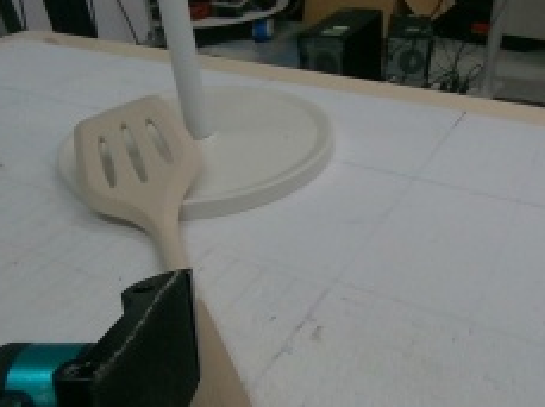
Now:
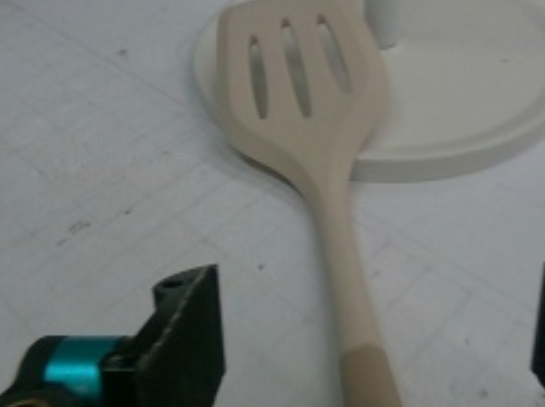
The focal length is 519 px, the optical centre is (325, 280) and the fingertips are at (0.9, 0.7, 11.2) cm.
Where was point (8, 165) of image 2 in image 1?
out of view
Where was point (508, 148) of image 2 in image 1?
[288, 185]
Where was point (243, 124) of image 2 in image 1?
[100, 193]
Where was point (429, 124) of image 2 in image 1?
[232, 178]
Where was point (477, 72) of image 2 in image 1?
[265, 145]
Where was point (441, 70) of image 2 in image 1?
[240, 146]
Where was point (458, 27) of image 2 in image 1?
[252, 121]
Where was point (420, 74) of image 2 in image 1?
[225, 151]
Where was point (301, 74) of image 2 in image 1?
[137, 157]
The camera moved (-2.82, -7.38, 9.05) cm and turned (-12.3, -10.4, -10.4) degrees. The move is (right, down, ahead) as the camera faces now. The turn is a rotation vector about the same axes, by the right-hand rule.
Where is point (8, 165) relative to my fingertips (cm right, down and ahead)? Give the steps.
In image 1: out of view, so can't triangulate
Depth by eye: about 24.7 cm
Right of the camera = (x - centre x) * depth / focal length = (8 - 325) * 24.7 / 519 = -15.1 cm
Down from the camera = (y - centre y) * depth / focal length = (165 - 280) * 24.7 / 519 = -5.5 cm
Offset = (right, down, depth) - fingertips = (-15.1, -5.5, 24.7) - (0.9, 0.7, 11.2) = (-16.0, -6.2, 13.5) cm
If I closed now, would that point be between the fingertips? no
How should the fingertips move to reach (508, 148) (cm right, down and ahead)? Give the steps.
In image 1: (288, 185)
Lens distortion: small
Corrected for the turn = (288, 185) rotated by (12.3, 10.4, 10.4) degrees = (413, 66)
Disparity in x = 413 - 508 = -95 px
Pixels from centre = 413 - 325 = 88 px
Depth = (focal length * move right - pixels from centre * move ahead) / disparity = (519 * (-2.82) - 88 * 9.05) / (-95) = (-1463.58 - 796.4) / (-95) = -2259.98 / (-95) = 23.8 cm
Right of the camera = (x - centre x) * depth / focal length = (508 - 325) * 23.8 / 519 = 8.4 cm
Down from the camera = (y - centre y) * depth / focal length = (148 - 280) * 23.8 / 519 = -6.1 cm
Offset = (right, down, depth) - fingertips = (8.4, -6.1, 23.8) - (0.9, 0.7, 11.2) = (7.5, -6.8, 12.6) cm
If I closed now, would that point be between the fingertips? no
